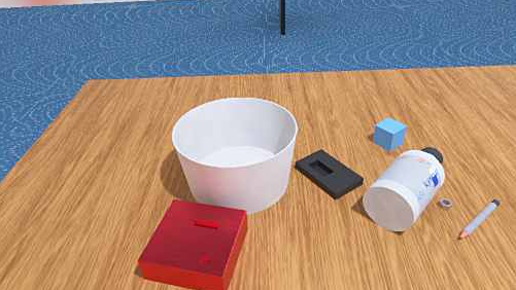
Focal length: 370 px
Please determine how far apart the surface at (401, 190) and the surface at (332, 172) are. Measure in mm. 121
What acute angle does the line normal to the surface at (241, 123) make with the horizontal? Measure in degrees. 7
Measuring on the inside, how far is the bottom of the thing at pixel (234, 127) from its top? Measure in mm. 80
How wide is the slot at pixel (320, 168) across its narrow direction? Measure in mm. 18
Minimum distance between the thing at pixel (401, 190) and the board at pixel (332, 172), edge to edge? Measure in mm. 28
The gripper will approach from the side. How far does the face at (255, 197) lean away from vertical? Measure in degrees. 7
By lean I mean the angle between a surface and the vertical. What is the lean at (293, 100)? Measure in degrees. 90
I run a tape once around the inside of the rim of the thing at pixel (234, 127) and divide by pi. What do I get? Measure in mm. 157
